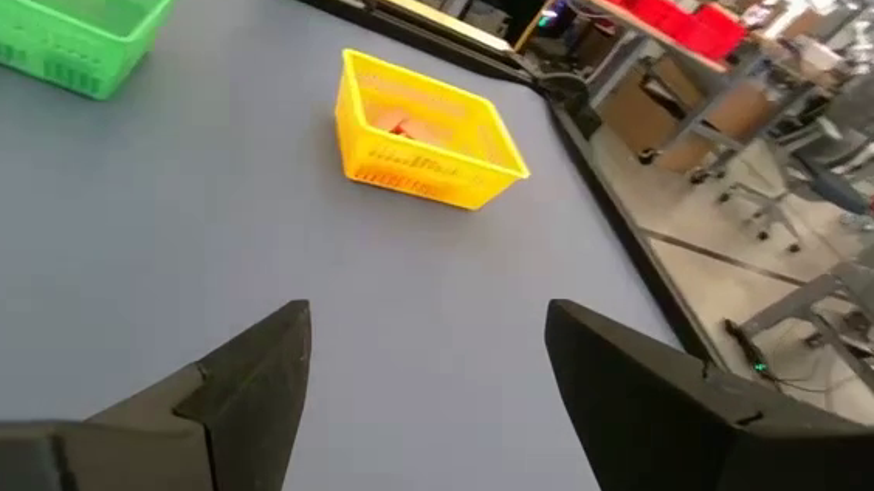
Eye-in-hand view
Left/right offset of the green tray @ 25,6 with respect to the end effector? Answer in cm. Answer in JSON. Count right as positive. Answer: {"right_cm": -20.0}
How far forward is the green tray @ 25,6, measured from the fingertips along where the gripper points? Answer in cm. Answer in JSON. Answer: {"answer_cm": 19.6}
